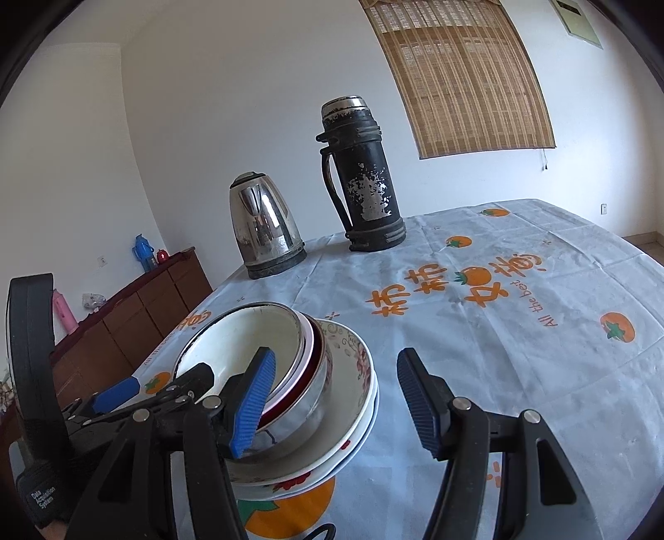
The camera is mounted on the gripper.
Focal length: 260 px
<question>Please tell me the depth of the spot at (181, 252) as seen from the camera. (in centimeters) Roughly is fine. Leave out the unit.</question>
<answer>215</answer>
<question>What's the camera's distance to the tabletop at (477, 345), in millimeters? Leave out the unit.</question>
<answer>219</answer>
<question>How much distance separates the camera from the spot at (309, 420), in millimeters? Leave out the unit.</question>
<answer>129</answer>
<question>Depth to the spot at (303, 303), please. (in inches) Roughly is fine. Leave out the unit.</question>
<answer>16</answer>
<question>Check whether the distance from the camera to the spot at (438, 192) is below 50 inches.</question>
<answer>No</answer>
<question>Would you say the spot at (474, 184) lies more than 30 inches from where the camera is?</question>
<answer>Yes</answer>
